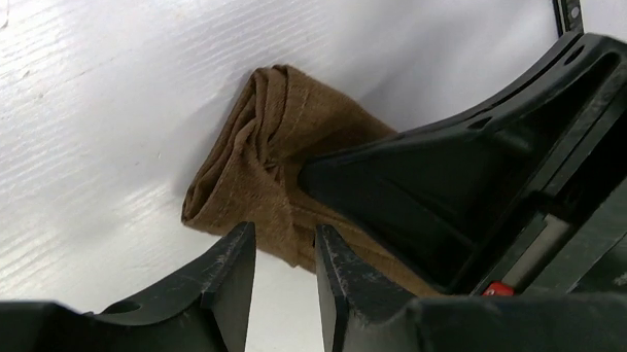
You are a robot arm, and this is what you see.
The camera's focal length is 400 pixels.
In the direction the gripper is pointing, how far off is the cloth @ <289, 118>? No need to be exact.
Approx. 2 in.
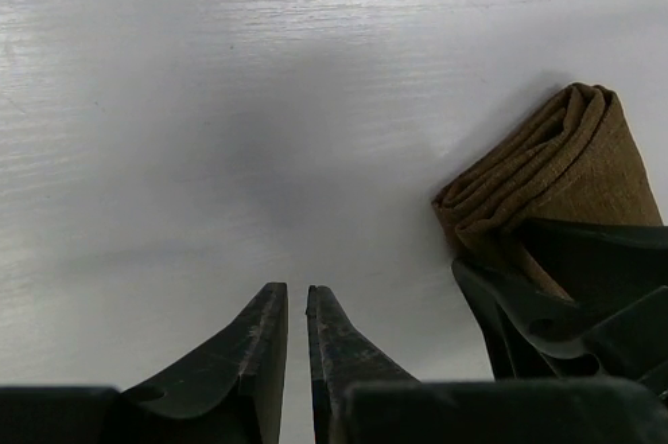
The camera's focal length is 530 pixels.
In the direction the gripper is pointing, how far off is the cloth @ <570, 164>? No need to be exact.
Approx. 3 in.
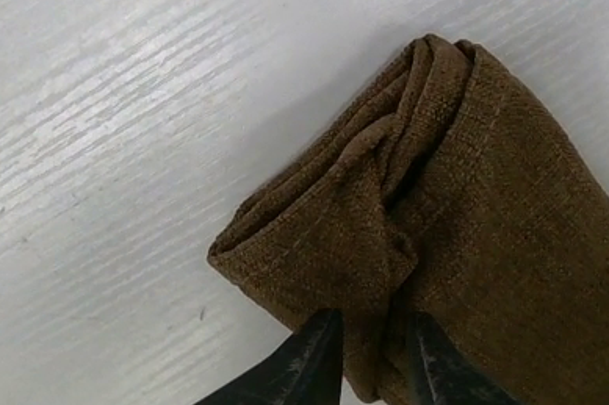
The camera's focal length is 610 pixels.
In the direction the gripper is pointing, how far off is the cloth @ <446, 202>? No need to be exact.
Approx. 1 in.
